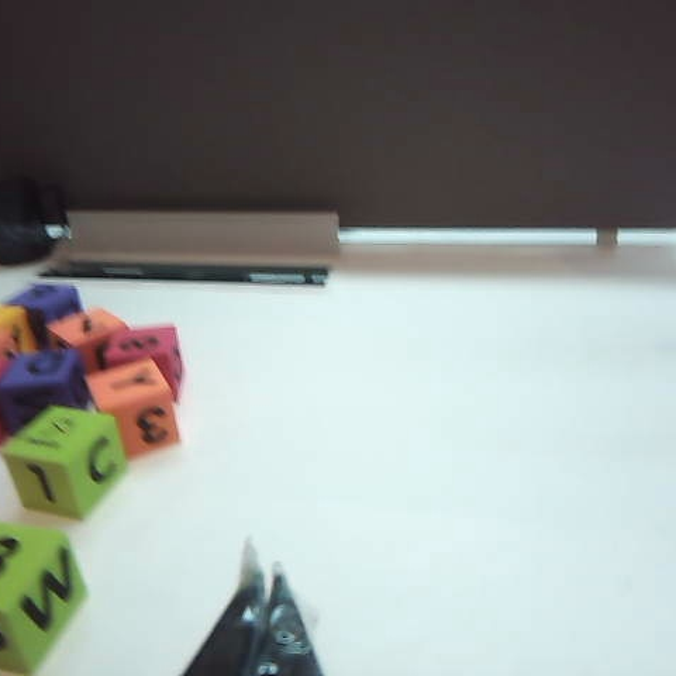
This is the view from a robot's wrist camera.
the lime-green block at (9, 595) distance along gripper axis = 133 millimetres
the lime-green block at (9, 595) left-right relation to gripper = left
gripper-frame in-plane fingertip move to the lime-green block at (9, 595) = left 145 millimetres, down 185 millimetres
